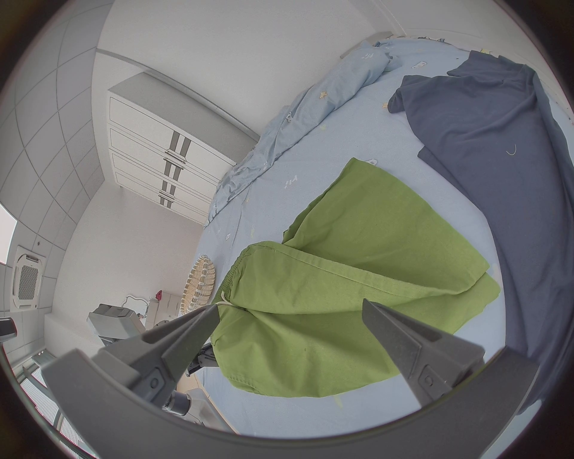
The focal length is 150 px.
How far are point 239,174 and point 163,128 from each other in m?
1.00

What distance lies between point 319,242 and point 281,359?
190mm

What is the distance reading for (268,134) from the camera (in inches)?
27.54

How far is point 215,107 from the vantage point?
1.25 meters

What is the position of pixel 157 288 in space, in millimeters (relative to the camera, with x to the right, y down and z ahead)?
(-2466, 1129, 2346)

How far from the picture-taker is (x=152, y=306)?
216.0 cm

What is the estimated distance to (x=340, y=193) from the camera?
0.25 m

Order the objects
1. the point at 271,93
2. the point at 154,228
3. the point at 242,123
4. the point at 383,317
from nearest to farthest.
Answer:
the point at 383,317, the point at 271,93, the point at 242,123, the point at 154,228

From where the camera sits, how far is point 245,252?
422 mm

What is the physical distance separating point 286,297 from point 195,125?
159.6 centimetres

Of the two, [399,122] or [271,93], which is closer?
[399,122]

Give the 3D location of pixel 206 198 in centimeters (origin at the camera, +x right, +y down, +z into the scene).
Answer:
(-100.2, -39.9, 181.0)

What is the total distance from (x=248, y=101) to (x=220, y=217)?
1.22 metres

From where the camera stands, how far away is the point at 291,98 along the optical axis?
1.18 meters

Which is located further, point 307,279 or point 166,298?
point 166,298

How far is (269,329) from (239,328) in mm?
89

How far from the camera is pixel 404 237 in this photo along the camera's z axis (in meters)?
0.15

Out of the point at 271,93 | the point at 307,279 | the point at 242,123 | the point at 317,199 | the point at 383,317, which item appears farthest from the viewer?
the point at 242,123

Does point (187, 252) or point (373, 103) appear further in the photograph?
point (187, 252)

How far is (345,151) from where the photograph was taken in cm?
31.8

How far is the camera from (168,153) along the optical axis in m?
1.21

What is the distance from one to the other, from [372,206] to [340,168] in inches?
5.65

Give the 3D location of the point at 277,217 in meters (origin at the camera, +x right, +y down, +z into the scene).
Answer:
(-0.023, -0.033, 0.417)
